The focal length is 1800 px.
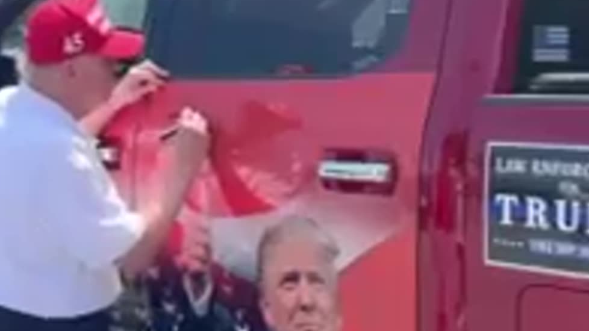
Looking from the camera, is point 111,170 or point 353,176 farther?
point 111,170

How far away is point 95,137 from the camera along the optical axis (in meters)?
4.53

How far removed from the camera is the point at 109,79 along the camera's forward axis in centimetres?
403

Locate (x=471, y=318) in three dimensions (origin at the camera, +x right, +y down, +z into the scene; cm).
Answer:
(34, 29, 345)

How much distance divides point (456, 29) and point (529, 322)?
64 cm

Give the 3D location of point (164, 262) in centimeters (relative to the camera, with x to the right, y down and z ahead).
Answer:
(-32, 24, 440)

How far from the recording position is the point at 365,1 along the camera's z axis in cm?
404

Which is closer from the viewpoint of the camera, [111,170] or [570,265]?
[570,265]

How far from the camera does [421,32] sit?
3709 millimetres

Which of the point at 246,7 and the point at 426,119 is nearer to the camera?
the point at 426,119

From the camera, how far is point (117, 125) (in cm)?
462

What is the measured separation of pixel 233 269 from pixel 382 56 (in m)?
0.66

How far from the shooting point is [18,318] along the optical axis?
13.0 feet

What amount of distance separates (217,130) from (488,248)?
1000 mm

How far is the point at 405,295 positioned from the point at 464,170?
304mm

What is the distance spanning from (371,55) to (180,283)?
83 cm

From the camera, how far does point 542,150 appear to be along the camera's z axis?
3.30 m

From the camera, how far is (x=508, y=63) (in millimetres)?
3532

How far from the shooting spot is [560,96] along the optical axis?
3.38m

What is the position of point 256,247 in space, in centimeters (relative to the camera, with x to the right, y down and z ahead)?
(-8, 18, 406)

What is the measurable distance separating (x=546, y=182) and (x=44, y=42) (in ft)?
4.02
